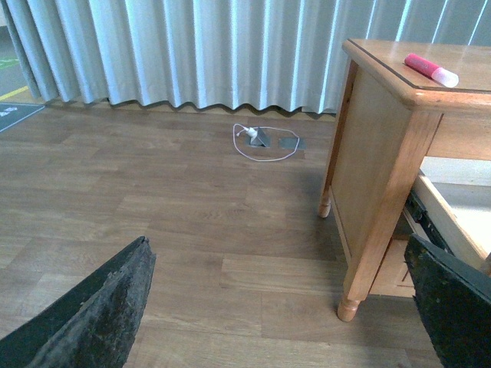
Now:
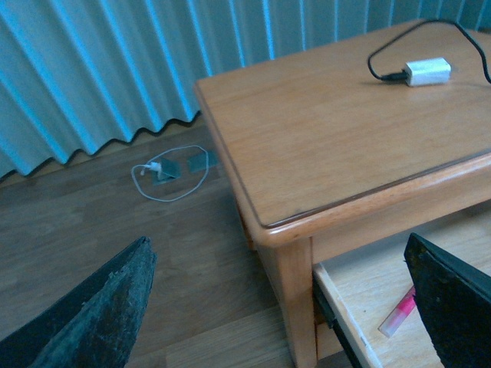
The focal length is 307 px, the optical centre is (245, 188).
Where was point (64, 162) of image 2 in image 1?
[176, 106]
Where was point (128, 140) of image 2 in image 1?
[233, 108]
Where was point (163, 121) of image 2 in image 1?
[268, 104]
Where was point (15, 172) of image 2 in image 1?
[136, 101]
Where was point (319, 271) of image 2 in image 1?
[421, 175]
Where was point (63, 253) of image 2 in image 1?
[158, 165]
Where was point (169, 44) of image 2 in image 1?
[302, 39]
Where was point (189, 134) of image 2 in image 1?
[285, 122]
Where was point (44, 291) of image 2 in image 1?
[136, 183]
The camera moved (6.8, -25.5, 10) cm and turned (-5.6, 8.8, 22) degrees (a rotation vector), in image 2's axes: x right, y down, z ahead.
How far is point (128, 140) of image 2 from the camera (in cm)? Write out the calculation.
Same point in image 1: (233, 108)
Lens distortion: small
Without the rotation = (233, 108) rotated by (5.6, -8.8, -22) degrees = (148, 93)
Disparity in y = 93 - 140 = -47 px
Pixels from centre = 93 - 188 = -95 px
Depth = (focal length * move down - pixels from centre * move ahead) / disparity = (307 * (-25.5) - (-95) * 10) / (-47) = (-7828.5 - (-950)) / (-47) = -6878.5 / (-47) = 146.4 cm
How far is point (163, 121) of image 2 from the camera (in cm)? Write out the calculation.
Same point in image 1: (268, 104)
Lens distortion: small
Without the rotation = (268, 104) rotated by (5.6, -8.8, -22) degrees = (181, 77)
Disparity in y = 77 - 121 = -44 px
Pixels from centre = 77 - 188 = -111 px
Depth = (focal length * move down - pixels from centre * move ahead) / disparity = (307 * (-25.5) - (-111) * 10) / (-44) = (-7828.5 - (-1110)) / (-44) = -6718.5 / (-44) = 152.7 cm
